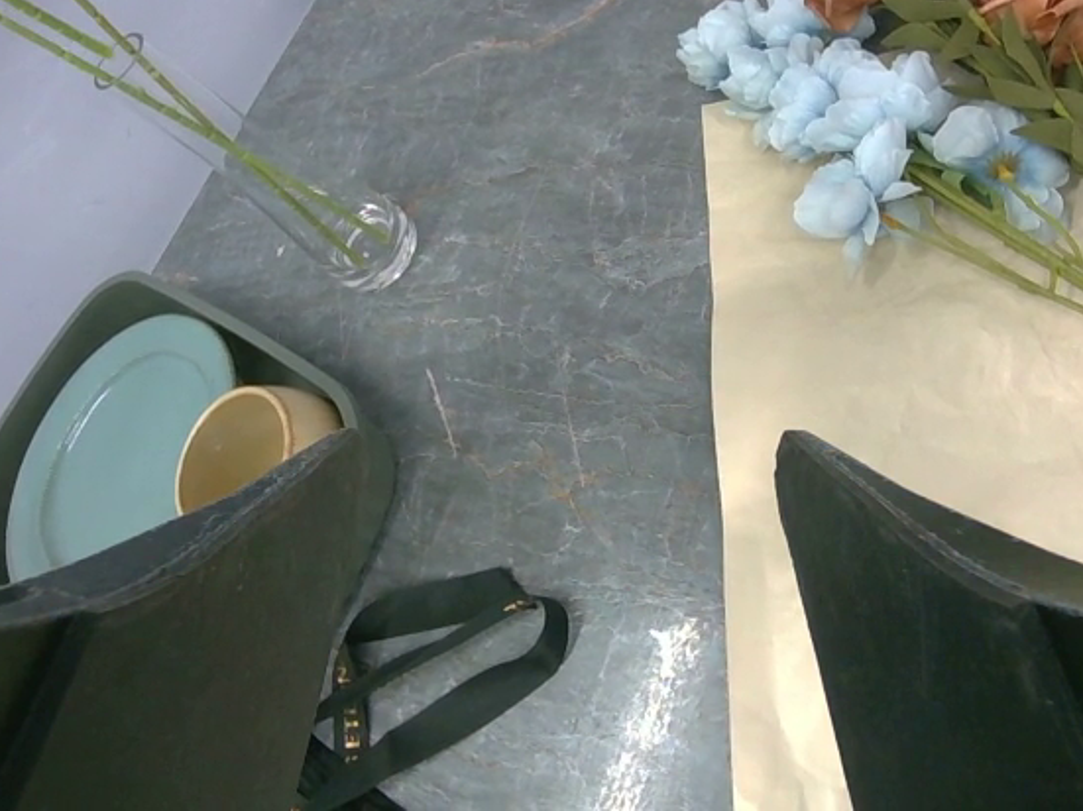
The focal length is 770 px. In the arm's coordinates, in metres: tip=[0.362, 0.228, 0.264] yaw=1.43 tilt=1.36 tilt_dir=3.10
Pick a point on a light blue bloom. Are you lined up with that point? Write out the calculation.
Light blue bloom: at (973, 142)
Where the gripper would land if lowered straight down: (805, 609)
Gap right in the image ≈ 0.113 m
Gap up in the image ≈ 0.194 m
Image right, in the arm's axes = (cos(yaw), sin(yaw)) = (cos(1.43), sin(1.43)) = (0.140, 0.990)
Image up, in the arm's axes = (-sin(yaw), cos(yaw)) = (-0.990, 0.140)
Move = gap right · image right + gap up · image up = 0.113 · (0.140, 0.990) + 0.194 · (-0.990, 0.140) = (-0.176, 0.139) m
Goal = tip + move = (0.362, 0.228) + (-0.176, 0.139) = (0.186, 0.367) m
Length of the move = √((-0.176)² + 0.139²) = 0.224 m
Lined up (within 0.02 m)? 0.224 ≥ 0.02, so no
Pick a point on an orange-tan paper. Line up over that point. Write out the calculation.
Orange-tan paper: at (1019, 413)
Where the gripper would land if lowered straight down: (805, 609)
Gap right in the image ≈ 0.105 m
Gap up in the image ≈ 0.077 m
Image right, in the arm's axes = (cos(yaw), sin(yaw)) = (cos(1.43), sin(1.43)) = (0.140, 0.990)
Image up, in the arm's axes = (-sin(yaw), cos(yaw)) = (-0.990, 0.140)
Move = gap right · image right + gap up · image up = 0.105 · (0.140, 0.990) + 0.077 · (-0.990, 0.140) = (-0.062, 0.115) m
Goal = tip + move = (0.362, 0.228) + (-0.062, 0.115) = (0.300, 0.343) m
Length of the move = √((-0.062)² + 0.115²) = 0.131 m
Lined up to begin with (within 0.02 m)? 0.131 ≥ 0.02, so no
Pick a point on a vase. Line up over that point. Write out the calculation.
Vase: at (362, 240)
Where the gripper would land if lowered straight down: (805, 609)
Gap right in the image ≈ -0.256 m
Gap up in the image ≈ 0.253 m
Image right, in the arm's axes = (cos(yaw), sin(yaw)) = (cos(1.43), sin(1.43)) = (0.140, 0.990)
Image up, in the arm's axes = (-sin(yaw), cos(yaw)) = (-0.990, 0.140)
Move = gap right · image right + gap up · image up = -0.256 · (0.140, 0.990) + 0.253 · (-0.990, 0.140) = (-0.286, -0.218) m
Goal = tip + move = (0.362, 0.228) + (-0.286, -0.218) = (0.076, 0.010) m
Length of the move = √((-0.286)² + (-0.218)²) = 0.360 m
Lined up to begin with (within 0.02 m)? 0.360 ≥ 0.02, so no
